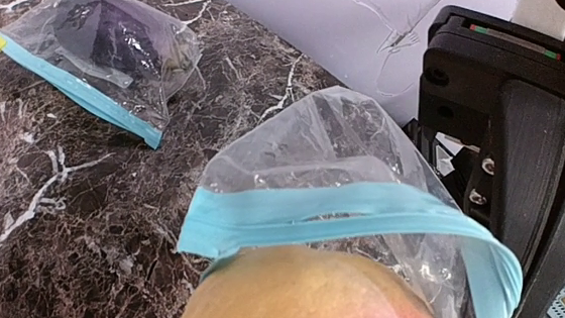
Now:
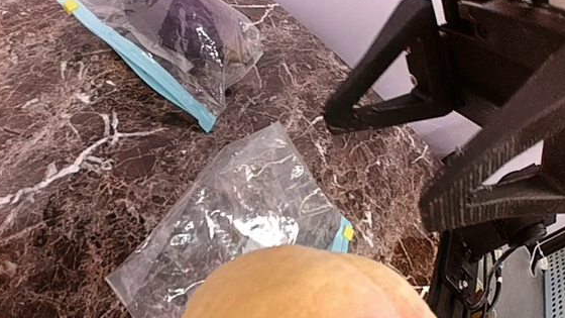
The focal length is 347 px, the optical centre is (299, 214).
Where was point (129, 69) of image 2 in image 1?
[67, 97]
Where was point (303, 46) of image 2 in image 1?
[245, 36]
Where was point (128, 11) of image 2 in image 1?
[58, 36]
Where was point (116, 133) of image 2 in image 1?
[65, 169]
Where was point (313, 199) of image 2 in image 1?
hidden
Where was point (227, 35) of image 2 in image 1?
[161, 44]
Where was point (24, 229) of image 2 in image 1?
out of view
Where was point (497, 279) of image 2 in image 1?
hidden
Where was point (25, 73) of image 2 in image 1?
out of view
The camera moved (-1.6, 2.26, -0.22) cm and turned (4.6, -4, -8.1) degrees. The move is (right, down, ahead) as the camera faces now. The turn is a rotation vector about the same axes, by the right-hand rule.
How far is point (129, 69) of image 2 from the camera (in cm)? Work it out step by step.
In image 1: (67, 97)
Lens distortion: too large to triangulate
Depth by eye ≈ 27.5 cm
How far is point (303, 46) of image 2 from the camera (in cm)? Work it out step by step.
In image 1: (245, 36)
Lens distortion: too large to triangulate
Depth by eye ≈ 46.8 cm
